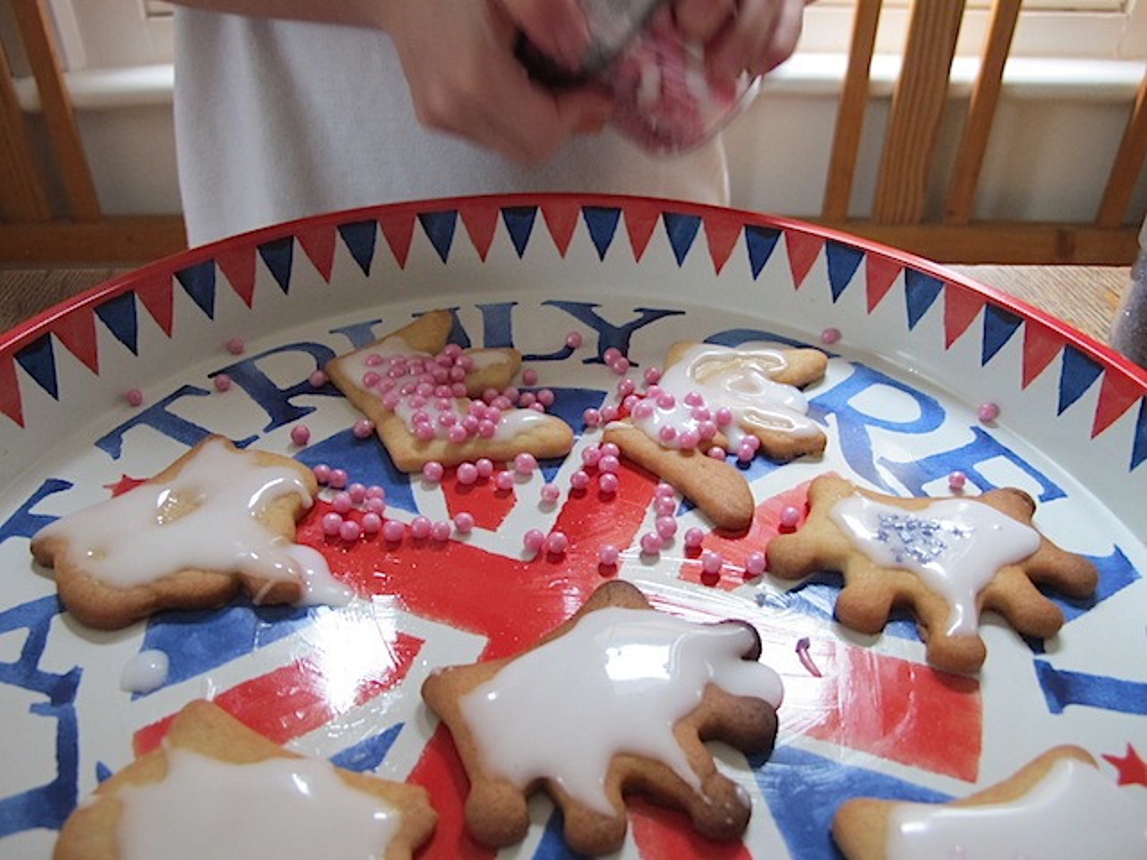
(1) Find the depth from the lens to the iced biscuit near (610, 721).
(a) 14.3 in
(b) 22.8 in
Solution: (a) 14.3 in
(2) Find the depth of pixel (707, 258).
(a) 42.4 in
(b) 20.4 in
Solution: (b) 20.4 in
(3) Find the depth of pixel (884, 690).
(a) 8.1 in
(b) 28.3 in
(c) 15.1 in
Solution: (c) 15.1 in
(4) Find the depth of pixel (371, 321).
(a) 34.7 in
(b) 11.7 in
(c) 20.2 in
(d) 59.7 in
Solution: (c) 20.2 in
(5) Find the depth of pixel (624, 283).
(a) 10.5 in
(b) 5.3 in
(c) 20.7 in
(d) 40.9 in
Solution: (c) 20.7 in
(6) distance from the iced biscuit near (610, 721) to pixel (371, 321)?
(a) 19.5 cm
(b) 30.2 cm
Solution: (a) 19.5 cm
